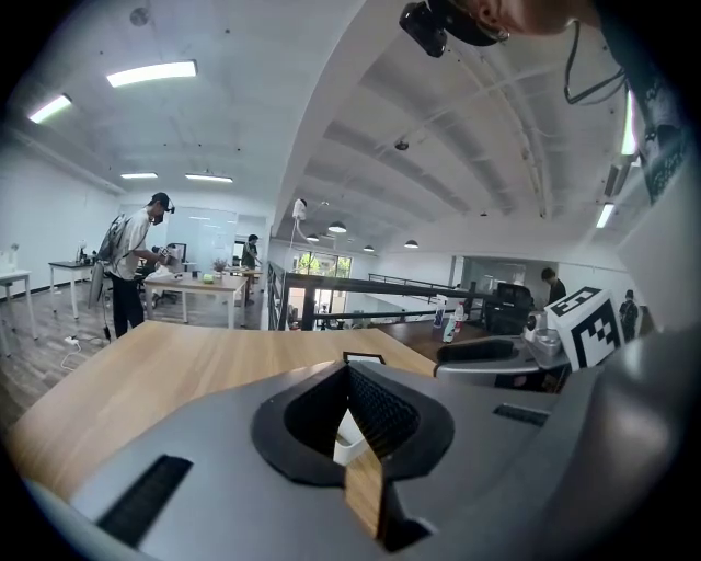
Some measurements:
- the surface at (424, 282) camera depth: 5.81 metres
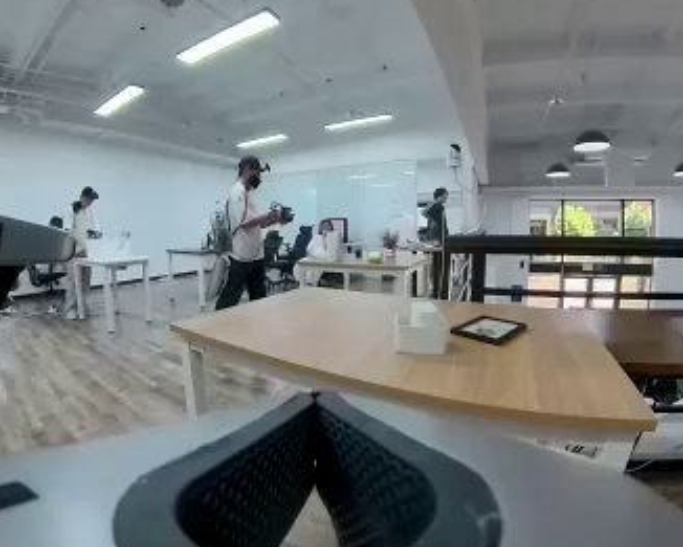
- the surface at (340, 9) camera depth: 3.00 metres
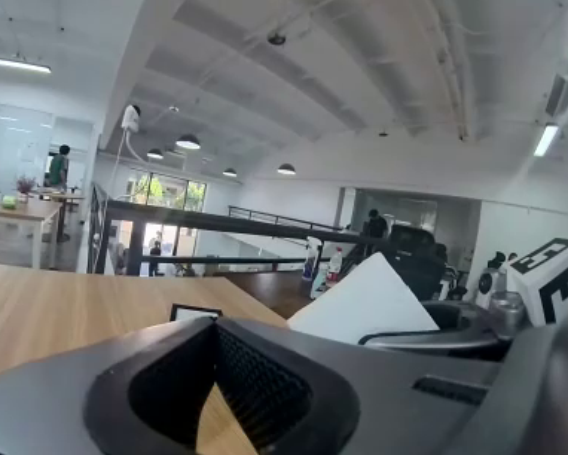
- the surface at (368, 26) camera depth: 2.32 metres
